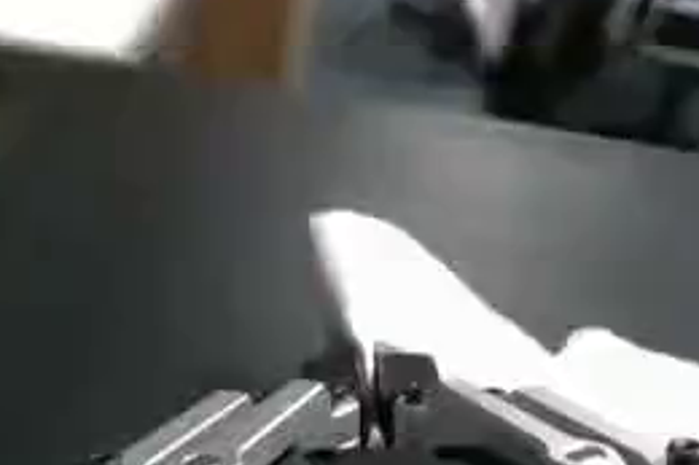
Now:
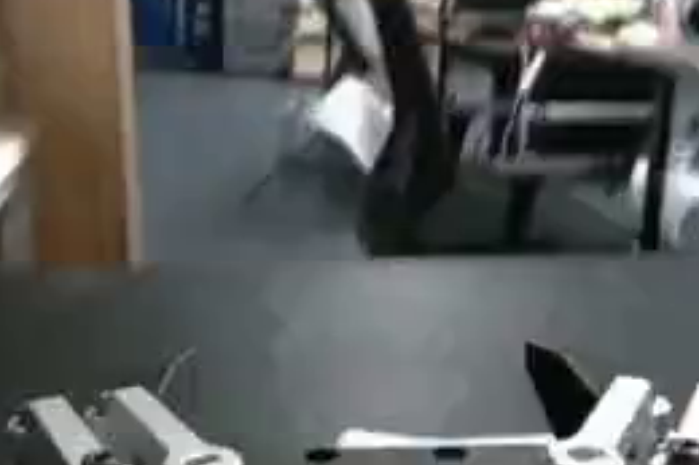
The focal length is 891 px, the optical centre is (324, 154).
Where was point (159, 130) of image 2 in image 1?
out of view
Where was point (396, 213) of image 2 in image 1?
[533, 78]
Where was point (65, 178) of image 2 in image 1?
out of view
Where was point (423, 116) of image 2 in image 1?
out of view
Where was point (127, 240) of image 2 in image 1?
[283, 60]
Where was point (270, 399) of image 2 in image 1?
[535, 271]
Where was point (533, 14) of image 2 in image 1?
out of view
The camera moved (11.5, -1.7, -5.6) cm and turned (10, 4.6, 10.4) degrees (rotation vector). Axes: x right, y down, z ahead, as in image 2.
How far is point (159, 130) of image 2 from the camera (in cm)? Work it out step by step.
In image 1: out of view, so can't triangulate
Depth by eye ≈ 479.0 cm
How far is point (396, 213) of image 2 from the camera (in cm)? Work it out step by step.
In image 1: (533, 78)
Lens distortion: small
Without the rotation = (533, 78) rotated by (-10, -4.6, -10.4) degrees = (456, 204)
Parallax in x = 456 - 396 = 60 px
Pixels from centre = 456 - 324 = 132 px
Depth = (focal length × move right - pixels from centre × move ahead) / parallax = (891 × 11.5 - 132 × (-5.6)) / 60 = (10246.5 - (-739.2)) / 60 = 10985.7 / 60 = 183.1 cm
